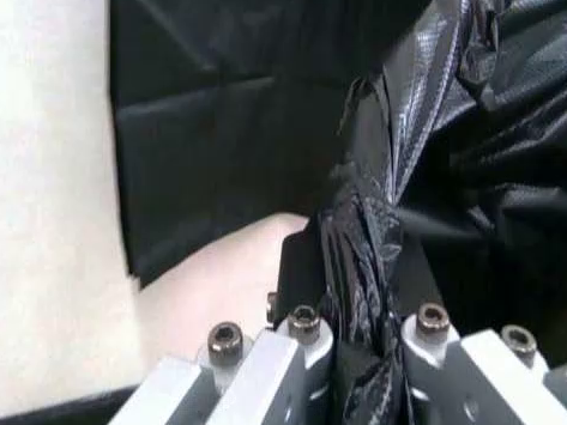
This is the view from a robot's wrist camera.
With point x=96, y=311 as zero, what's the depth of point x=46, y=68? -9.4 cm
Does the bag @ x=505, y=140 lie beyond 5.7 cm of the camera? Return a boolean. true
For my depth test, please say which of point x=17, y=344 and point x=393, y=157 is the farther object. point x=17, y=344
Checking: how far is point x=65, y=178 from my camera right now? 32.5 cm
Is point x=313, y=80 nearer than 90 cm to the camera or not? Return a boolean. true
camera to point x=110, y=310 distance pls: 39.2 cm
